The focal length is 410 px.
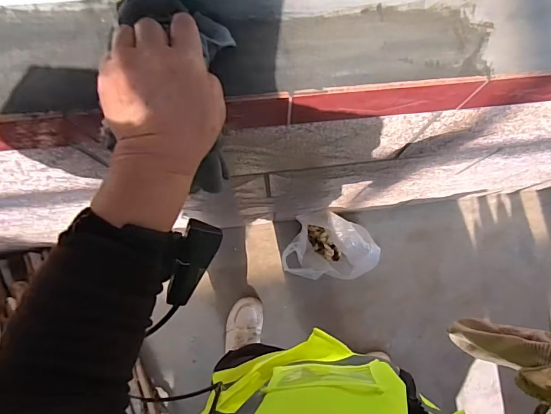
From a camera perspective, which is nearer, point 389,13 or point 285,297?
point 389,13

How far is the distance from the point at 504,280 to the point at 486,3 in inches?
45.65

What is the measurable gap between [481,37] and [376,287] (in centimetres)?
100.2

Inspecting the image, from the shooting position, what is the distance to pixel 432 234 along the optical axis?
51.81 inches

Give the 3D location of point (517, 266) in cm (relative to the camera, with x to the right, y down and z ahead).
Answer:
(84.9, 20.6, 131.7)

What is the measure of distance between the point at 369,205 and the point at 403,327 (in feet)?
1.422

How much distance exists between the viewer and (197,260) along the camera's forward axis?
1.130ft

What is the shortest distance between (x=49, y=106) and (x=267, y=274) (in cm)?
95.3

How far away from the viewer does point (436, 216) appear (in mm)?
1325

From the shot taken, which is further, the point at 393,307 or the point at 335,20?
the point at 393,307

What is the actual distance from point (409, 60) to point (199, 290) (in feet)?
3.452

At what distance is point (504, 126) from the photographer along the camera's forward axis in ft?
1.795

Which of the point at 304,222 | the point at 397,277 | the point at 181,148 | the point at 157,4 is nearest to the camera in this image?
the point at 181,148

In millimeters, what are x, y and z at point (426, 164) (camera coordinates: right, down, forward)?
(284, -77, 741)

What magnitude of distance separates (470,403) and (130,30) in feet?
4.617

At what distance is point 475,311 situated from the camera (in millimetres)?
1292

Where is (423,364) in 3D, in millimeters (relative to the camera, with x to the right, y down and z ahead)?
(491, 519, 1247)

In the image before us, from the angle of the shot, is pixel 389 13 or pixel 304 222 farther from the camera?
pixel 304 222

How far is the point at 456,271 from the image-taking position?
131.8cm

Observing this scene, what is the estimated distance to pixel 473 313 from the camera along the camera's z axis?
1291mm

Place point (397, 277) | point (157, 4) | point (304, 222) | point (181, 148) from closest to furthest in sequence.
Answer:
point (181, 148) < point (157, 4) < point (304, 222) < point (397, 277)

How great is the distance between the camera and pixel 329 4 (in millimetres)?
413

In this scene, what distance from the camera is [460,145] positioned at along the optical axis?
2.089 ft
